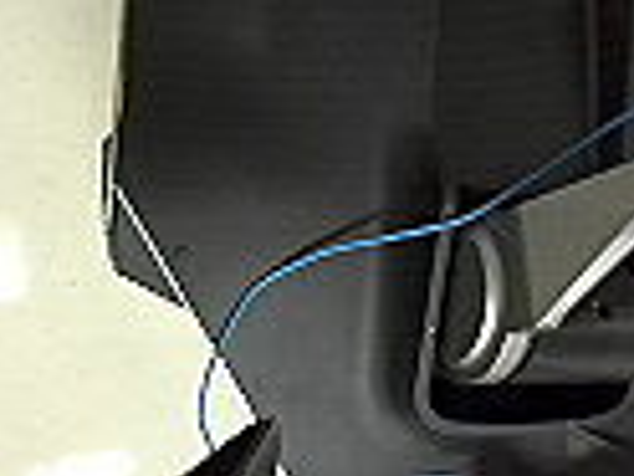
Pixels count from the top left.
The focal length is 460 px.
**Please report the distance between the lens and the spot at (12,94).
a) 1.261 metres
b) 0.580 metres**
b)

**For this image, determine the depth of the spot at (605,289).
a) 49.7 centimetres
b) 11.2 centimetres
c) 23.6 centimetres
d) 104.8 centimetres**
c)

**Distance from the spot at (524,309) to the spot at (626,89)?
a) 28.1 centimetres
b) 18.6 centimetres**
a)

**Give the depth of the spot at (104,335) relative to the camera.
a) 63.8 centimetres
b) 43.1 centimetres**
a)

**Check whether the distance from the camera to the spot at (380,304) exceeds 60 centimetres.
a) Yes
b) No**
b)

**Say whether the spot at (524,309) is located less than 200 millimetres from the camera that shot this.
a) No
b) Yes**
a)

